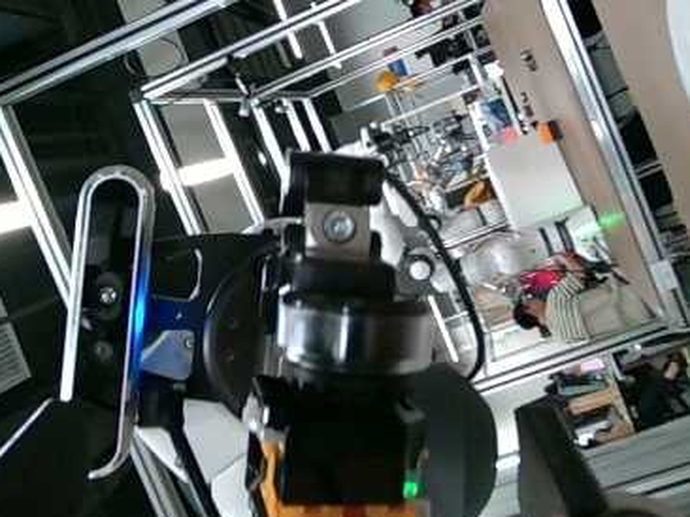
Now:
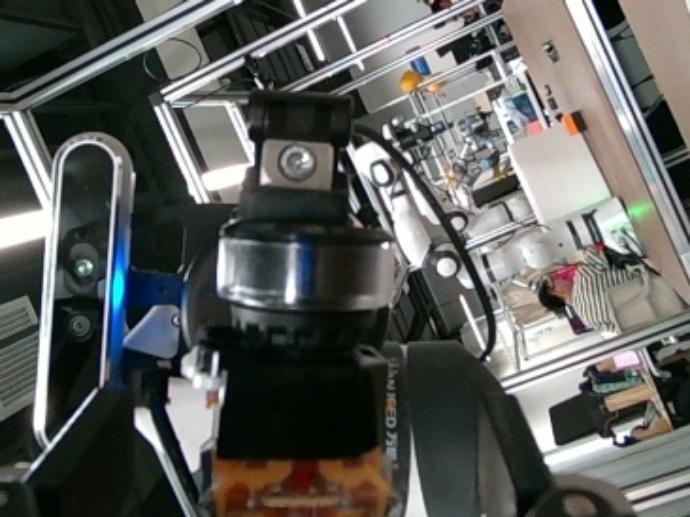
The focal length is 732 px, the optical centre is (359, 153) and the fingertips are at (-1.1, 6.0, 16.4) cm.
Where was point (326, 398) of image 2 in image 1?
[373, 451]
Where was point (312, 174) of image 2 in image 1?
[352, 237]
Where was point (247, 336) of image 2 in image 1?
[303, 393]
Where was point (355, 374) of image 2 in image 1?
[399, 429]
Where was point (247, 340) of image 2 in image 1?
[302, 396]
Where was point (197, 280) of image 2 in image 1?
[218, 310]
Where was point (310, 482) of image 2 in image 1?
out of view
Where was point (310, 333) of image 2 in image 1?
[361, 394]
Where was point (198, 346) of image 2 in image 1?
[254, 398]
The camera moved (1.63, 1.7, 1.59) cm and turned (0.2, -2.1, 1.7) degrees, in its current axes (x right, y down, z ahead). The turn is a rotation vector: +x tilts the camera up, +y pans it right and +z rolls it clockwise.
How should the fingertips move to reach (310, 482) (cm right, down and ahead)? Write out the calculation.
Same point in image 1: out of view, so can't triangulate
Estimated depth ≈ 14.8 cm
Right of the camera = (x − centre x) × depth ÷ focal length = (310 − 359) × 14.8 ÷ 732 = -1.0 cm
Down from the camera = (y − centre y) × depth ÷ focal length = (482 − 153) × 14.8 ÷ 732 = 6.7 cm
Offset = (right, down, depth) − fingertips = (-1.0, 6.7, 14.8) − (-1.1, 6.0, 16.4) = (0.1, 0.7, -1.6) cm
Between the fingers? yes
